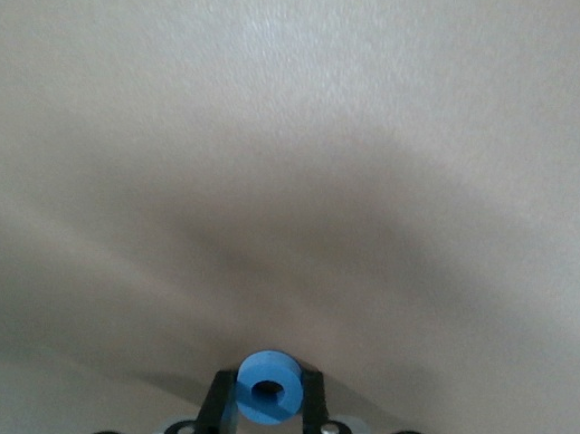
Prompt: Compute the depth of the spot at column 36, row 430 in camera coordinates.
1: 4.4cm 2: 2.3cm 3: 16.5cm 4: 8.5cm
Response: 3

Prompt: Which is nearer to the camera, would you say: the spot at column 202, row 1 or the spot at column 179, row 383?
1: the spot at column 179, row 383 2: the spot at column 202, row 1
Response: 2

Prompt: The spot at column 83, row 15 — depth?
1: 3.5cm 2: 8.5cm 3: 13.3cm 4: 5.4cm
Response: 3

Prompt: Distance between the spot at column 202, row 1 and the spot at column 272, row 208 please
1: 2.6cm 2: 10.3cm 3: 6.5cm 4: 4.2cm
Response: 3

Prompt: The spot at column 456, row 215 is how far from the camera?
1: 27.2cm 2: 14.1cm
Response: 2

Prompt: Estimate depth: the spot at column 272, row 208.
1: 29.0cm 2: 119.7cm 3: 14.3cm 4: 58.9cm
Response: 3

